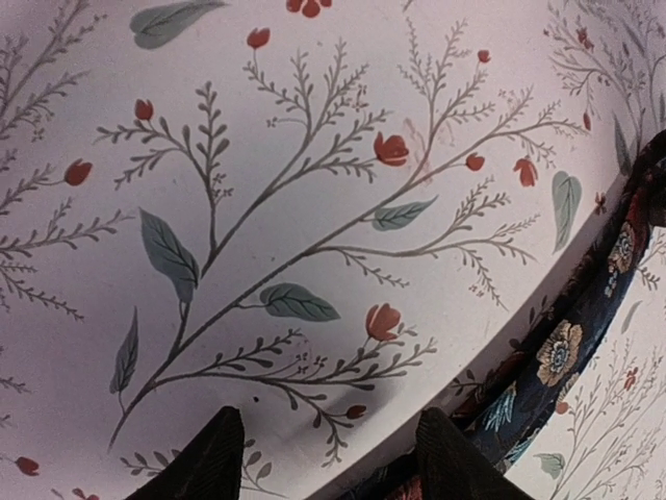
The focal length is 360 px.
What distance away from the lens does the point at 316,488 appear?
0.10 metres

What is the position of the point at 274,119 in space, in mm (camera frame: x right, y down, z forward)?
(-16, -37, 99)

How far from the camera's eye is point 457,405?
112 mm

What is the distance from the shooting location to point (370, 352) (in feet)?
0.35

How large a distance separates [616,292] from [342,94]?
13.7 centimetres

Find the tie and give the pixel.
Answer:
(567, 349)

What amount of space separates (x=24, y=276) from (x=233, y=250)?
71mm

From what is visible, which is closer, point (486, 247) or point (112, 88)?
point (112, 88)

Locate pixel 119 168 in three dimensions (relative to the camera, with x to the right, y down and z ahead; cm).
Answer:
(-6.2, -2.2, 9.0)

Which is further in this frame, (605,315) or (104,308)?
(605,315)

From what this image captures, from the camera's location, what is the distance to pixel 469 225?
0.11m

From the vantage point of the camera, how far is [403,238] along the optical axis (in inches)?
4.22

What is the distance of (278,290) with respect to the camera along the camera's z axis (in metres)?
0.10

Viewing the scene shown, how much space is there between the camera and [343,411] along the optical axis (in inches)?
4.09

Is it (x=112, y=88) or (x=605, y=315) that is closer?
(x=112, y=88)

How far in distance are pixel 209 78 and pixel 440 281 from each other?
9.6cm

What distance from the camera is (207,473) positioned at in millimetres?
64
